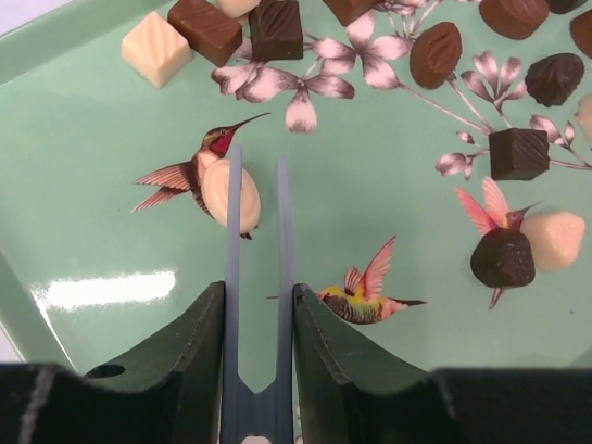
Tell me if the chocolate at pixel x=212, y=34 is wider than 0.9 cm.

yes

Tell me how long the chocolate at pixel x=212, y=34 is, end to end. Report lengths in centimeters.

Around 3.7 cm, longest side.

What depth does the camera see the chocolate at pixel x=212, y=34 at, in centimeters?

Depth: 21.2 cm.

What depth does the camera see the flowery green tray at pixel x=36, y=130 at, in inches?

Estimated at 8.2 in.

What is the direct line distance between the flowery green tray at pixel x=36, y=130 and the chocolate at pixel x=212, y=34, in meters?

I'd say 0.100 m.

